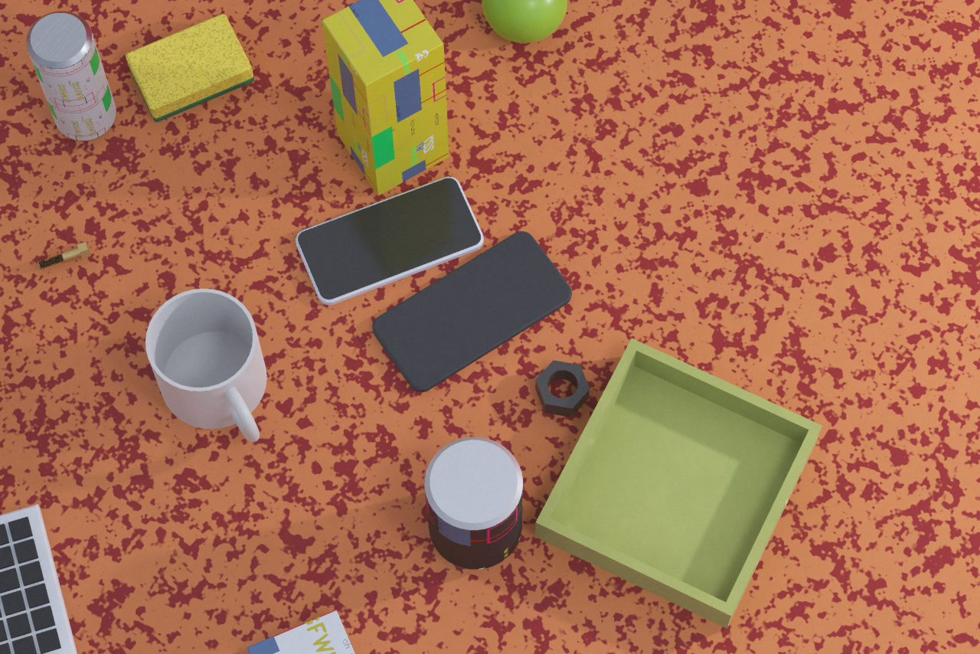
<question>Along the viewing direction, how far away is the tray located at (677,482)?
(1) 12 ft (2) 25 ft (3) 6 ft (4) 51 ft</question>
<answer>(3) 6 ft</answer>
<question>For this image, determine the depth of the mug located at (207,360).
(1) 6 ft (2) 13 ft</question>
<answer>(1) 6 ft</answer>
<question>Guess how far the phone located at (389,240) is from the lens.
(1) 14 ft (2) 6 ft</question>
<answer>(2) 6 ft</answer>
